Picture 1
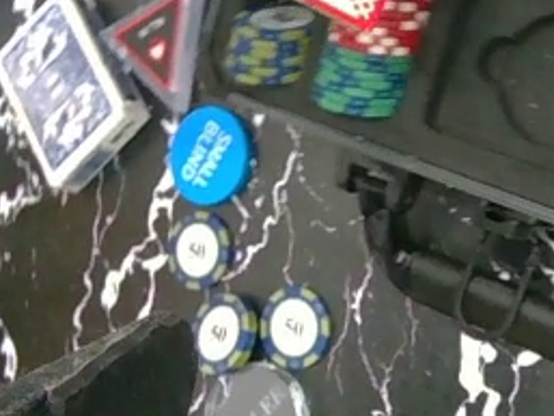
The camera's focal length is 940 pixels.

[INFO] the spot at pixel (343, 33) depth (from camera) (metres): 0.375
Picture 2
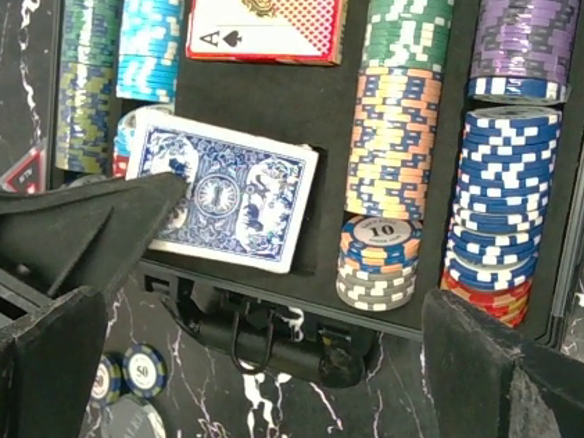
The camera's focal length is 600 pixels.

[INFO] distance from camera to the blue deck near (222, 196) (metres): 0.320
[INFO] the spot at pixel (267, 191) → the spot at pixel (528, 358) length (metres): 0.228
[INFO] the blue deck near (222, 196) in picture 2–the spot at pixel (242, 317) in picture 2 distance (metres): 0.088
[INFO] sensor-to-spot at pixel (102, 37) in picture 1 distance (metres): 0.542
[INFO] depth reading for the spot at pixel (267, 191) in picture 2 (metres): 0.314
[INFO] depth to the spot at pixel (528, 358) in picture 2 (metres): 0.095
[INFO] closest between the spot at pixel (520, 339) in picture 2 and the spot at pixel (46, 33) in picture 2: spot at pixel (520, 339) in picture 2
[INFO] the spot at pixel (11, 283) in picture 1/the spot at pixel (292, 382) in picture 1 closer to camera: spot at pixel (292, 382) in picture 1
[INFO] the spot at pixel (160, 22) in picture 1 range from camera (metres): 0.519
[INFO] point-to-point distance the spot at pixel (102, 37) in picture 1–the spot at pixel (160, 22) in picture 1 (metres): 0.041
